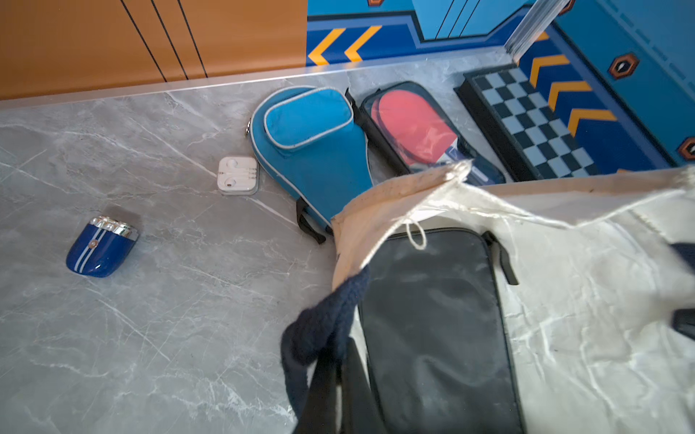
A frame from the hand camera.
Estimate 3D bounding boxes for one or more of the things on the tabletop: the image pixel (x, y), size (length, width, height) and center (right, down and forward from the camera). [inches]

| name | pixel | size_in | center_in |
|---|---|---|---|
| blue paddle case | [307, 139] | [9.5, 6.8, 2.3] | [-2.1, -4.2, 15.9] |

